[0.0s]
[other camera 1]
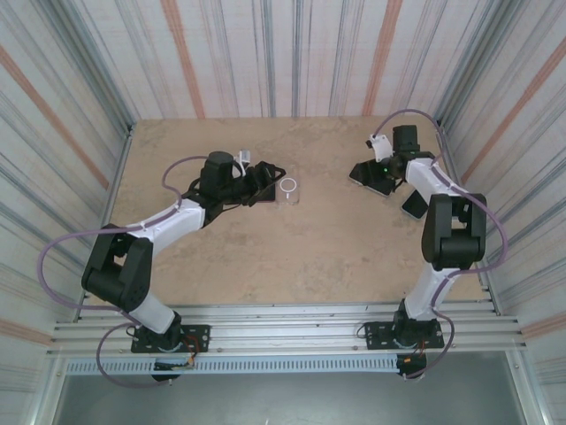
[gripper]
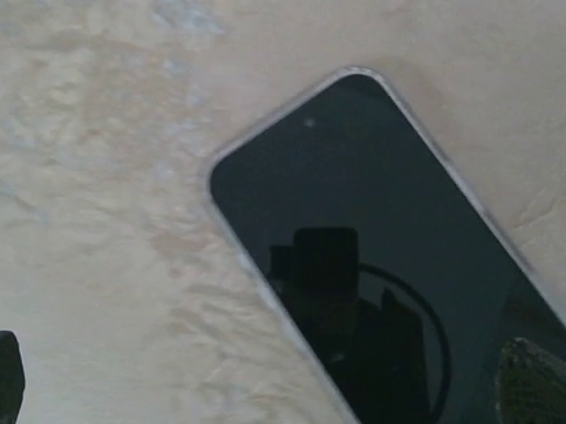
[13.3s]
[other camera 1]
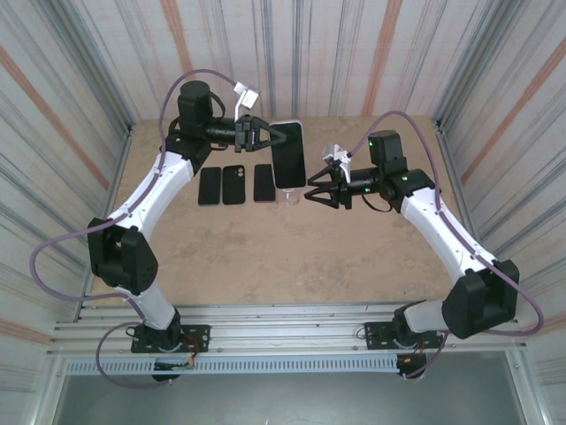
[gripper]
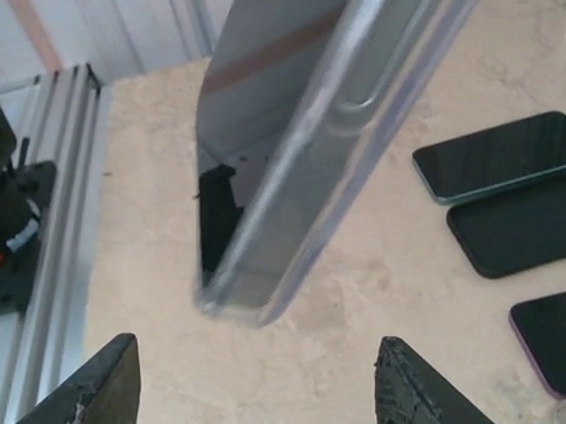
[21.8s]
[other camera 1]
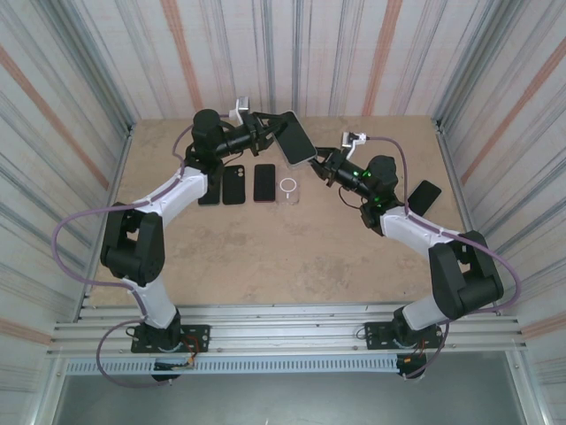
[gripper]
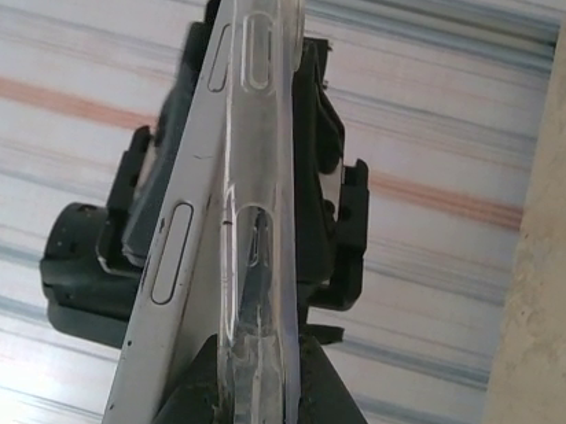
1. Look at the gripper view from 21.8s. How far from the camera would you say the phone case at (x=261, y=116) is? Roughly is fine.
9 centimetres
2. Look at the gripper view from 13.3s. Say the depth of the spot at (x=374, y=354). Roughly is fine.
40 centimetres
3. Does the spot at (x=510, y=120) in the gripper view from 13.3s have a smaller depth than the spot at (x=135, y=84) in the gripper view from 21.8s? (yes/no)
Yes
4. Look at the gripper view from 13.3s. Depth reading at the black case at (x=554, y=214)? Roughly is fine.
44 centimetres
